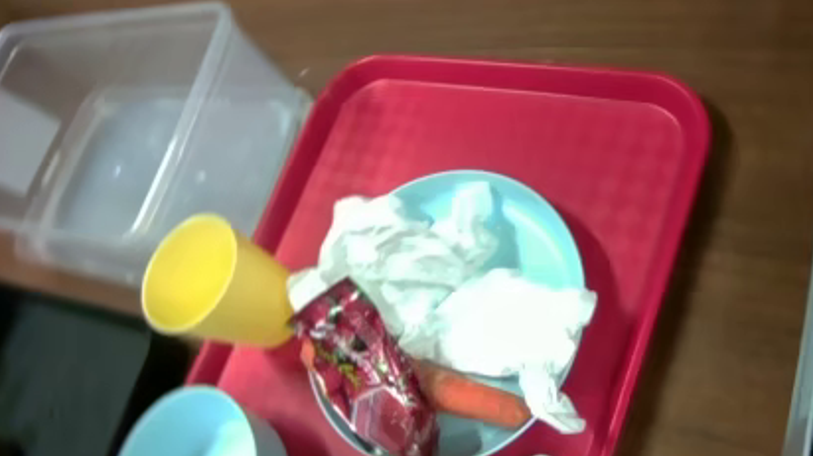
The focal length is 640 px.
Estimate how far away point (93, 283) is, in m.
0.563
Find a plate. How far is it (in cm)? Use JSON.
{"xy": [537, 249], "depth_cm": 38.3}
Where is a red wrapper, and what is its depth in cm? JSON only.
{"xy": [362, 368], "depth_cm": 36.5}
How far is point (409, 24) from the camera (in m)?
0.514
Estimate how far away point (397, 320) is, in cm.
39.2
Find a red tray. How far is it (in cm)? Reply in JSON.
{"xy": [594, 133], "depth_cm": 40.3}
